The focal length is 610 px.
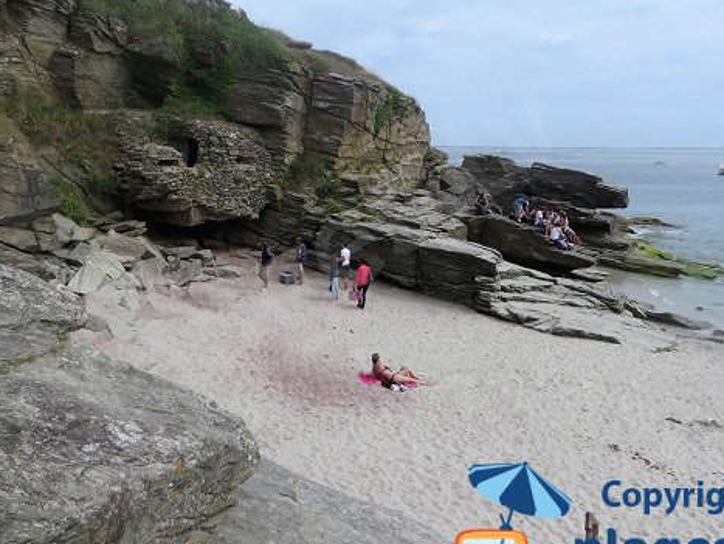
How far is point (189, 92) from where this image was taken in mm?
22953

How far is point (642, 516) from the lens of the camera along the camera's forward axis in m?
9.53

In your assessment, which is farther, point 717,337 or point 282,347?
point 717,337

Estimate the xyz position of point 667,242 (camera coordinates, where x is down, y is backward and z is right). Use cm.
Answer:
(-212, -4393, 2141)

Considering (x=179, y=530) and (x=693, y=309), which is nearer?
(x=179, y=530)

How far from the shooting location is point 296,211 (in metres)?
23.9

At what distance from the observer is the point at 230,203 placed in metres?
22.3

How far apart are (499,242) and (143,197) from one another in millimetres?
15060

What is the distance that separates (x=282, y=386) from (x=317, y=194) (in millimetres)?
12867

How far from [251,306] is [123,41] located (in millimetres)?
11864

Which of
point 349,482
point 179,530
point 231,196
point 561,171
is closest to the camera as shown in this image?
point 179,530

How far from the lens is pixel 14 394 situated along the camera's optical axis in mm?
4697

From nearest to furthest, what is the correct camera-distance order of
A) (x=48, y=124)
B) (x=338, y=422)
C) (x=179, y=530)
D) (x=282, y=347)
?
(x=179, y=530) < (x=338, y=422) < (x=282, y=347) < (x=48, y=124)

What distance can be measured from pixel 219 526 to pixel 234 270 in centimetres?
1476

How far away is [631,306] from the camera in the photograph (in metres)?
22.9

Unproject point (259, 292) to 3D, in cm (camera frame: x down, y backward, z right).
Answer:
(61, -1887, -318)

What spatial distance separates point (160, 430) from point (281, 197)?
19411 mm

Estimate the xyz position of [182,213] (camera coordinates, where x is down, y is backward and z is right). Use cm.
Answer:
(-211, -2146, -642)

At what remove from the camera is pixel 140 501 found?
4.47 meters

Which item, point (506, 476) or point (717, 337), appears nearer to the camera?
point (506, 476)

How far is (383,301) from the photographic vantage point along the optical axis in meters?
19.8

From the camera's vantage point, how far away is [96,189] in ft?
64.0

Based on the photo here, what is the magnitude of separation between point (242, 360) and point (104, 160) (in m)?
10.2
